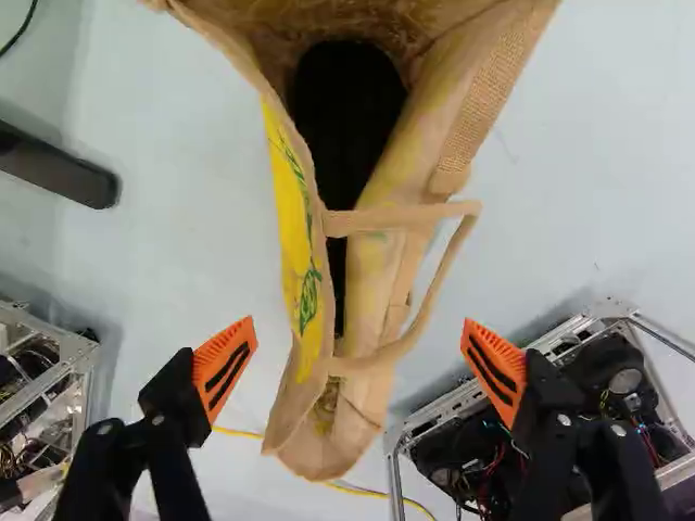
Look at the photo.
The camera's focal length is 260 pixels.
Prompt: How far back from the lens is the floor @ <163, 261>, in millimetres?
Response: 492mm.

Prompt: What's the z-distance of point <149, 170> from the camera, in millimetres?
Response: 432mm.

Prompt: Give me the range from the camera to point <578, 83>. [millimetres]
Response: 383mm.

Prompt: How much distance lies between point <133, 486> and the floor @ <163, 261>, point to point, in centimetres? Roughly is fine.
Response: 49cm.

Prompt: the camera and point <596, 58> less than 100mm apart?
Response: No.

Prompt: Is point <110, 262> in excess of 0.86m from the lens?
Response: No.

